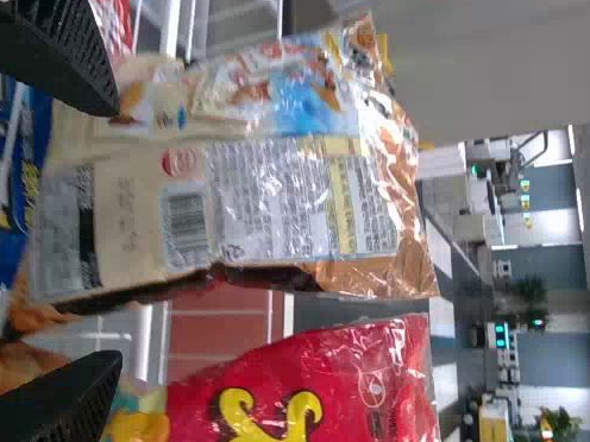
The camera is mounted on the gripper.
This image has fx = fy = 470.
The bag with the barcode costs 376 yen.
- What's the camera depth reading for point [454, 153] in inches? Digits only.
= 86.0
- distance from camera to the red bag near [314, 423] in inches? Digits only.
= 7.5
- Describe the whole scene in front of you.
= Several glossy packages sit close to you, with a beige one showing a barcode and printed text and a red one with yellow lettering. Your two dark gripper fingers reach in at the edge of the view. Behind them is a blurry indoor room with a dark and light patterned floor, equipment and some green plants, and the view appears turned on its side.
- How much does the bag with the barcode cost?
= It costs 376 yen.
- distance camera the beige bag near [242, 204]
Measure in inches. Digits only.
= 8.2
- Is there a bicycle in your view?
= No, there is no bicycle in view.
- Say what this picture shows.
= It shows shiny packaged goods, including a beige bag with a barcode and a red bag with yellow lettering, close to your dark gripper fingers.
